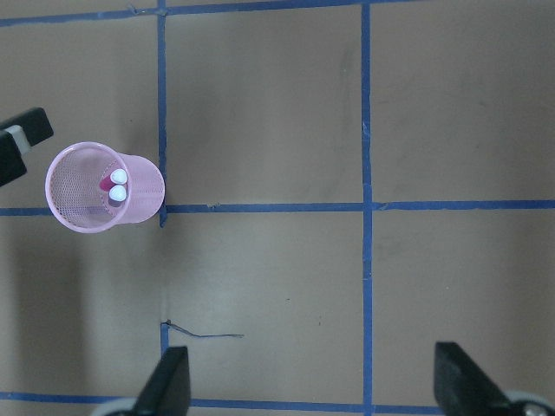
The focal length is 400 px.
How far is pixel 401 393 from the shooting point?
1.562 ft

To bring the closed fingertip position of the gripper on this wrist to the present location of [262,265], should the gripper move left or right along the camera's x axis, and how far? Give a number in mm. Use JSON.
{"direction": "left", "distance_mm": 32}

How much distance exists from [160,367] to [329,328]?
0.378 metres

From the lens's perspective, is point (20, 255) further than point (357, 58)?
Yes

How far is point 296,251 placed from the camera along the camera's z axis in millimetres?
483

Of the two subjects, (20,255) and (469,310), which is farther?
(20,255)

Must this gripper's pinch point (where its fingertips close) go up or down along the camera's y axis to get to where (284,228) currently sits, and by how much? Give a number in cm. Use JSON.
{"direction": "up", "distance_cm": 3.3}

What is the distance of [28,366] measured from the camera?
0.517 m

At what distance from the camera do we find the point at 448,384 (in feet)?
0.435

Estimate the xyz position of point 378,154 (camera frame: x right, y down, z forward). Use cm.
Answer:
(11.6, -6.2, 47.1)

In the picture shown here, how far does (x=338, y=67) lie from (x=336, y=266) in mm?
234

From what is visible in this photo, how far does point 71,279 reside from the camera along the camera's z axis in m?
0.508

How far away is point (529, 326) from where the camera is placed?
46.1 centimetres

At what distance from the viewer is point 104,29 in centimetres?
49.5

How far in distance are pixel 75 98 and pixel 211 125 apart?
0.176 meters

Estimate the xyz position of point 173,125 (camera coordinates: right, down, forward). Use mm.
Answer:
(-128, -101, 491)

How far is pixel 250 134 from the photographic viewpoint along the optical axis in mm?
483

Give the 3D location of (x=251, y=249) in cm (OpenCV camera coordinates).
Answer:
(-3.3, 5.0, 48.7)

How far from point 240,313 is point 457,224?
276 millimetres

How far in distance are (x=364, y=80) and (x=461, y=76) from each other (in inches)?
4.31

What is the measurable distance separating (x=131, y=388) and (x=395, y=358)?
1.074 feet

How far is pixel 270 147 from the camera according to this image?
48.1 cm

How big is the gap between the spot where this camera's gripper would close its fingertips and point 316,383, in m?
0.361

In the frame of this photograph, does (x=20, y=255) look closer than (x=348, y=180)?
No

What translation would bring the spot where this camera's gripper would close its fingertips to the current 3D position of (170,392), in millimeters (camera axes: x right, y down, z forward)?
(-45, -2, -38)
